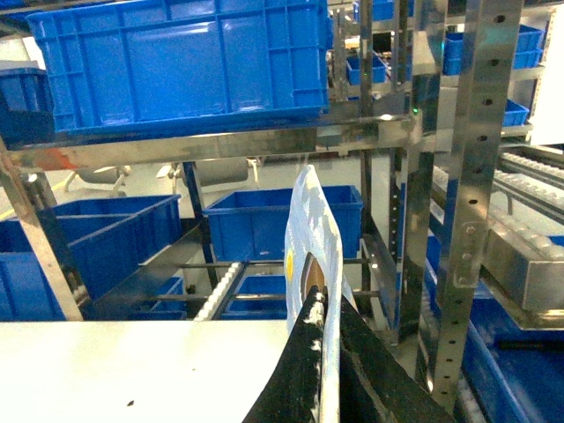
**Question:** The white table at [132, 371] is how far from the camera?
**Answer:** 59.1 centimeters

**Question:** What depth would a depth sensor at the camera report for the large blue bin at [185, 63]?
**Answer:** 49.6 centimeters

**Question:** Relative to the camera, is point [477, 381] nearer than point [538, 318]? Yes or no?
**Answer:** No

